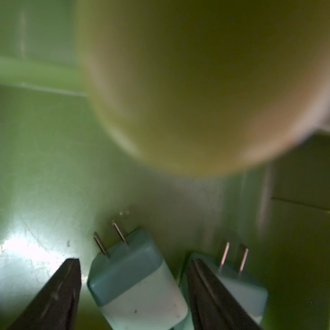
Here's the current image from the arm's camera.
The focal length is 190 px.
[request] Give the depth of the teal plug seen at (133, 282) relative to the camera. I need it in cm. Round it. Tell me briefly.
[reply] The range from the camera to the teal plug seen at (133, 282) is 10 centimeters.
